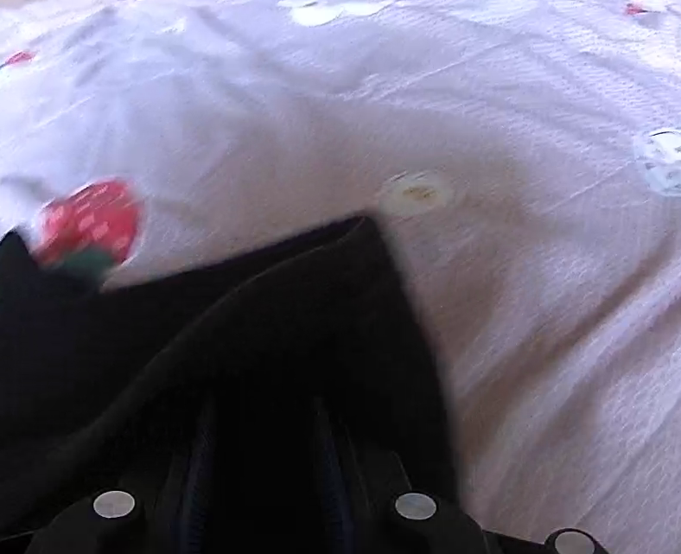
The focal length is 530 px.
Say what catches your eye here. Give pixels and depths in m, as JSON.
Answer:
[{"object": "black garment", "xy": [9, 379], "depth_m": 0.156}]

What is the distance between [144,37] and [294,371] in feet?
1.150

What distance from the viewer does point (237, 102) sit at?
0.288 metres

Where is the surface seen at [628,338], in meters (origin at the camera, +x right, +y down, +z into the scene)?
(0.101, 0.021, 0.164)

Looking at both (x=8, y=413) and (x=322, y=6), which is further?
(x=322, y=6)

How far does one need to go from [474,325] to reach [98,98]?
27.0 centimetres

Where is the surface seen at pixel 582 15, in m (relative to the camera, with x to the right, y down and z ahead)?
(0.193, -0.198, 0.344)

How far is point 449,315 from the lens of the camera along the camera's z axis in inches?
7.01

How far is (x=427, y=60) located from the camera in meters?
0.300

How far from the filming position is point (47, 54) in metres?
0.366

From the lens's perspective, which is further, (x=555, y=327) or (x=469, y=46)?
(x=469, y=46)

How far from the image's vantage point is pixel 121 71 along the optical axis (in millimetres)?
329

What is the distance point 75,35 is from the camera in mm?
390

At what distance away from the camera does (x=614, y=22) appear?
34.0cm

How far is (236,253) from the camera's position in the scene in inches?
8.09

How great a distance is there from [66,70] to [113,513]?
0.376 metres

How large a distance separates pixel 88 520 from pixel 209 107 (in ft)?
0.853
